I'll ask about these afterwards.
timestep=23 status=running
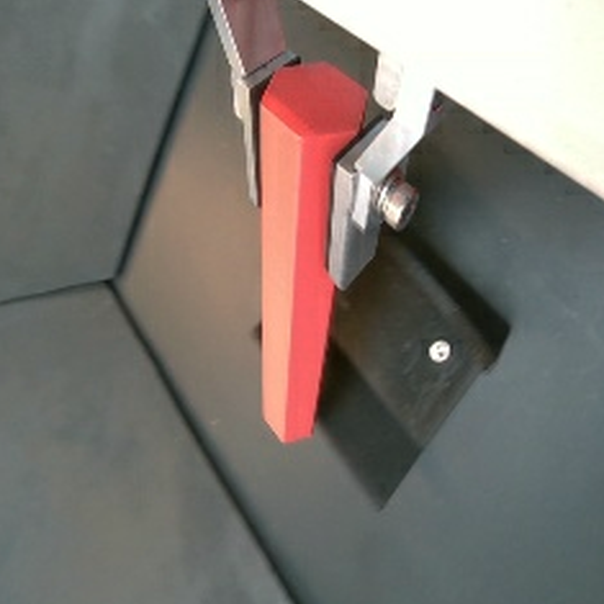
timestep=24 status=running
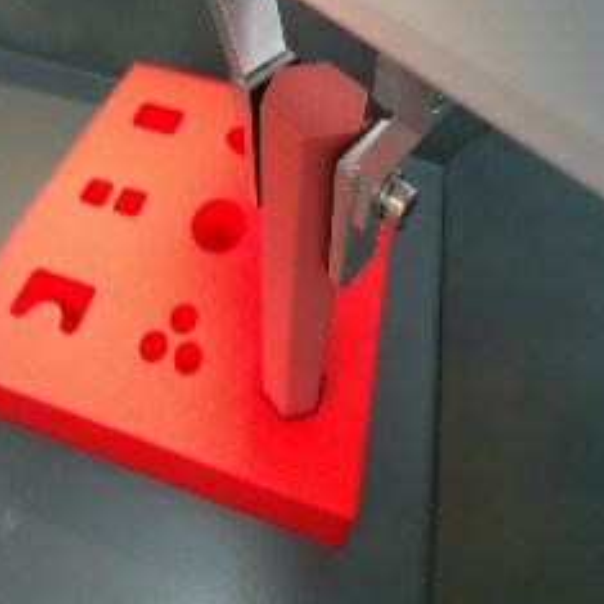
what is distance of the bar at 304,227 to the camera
approx. 13.6 cm
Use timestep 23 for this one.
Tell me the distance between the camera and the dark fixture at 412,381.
approx. 25.5 cm
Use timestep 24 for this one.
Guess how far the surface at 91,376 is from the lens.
approx. 20.7 cm
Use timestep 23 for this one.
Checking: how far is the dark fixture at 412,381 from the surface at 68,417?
approx. 31.0 cm
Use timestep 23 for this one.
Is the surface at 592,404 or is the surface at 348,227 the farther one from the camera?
the surface at 592,404
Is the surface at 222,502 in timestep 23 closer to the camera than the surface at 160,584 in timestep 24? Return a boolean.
false
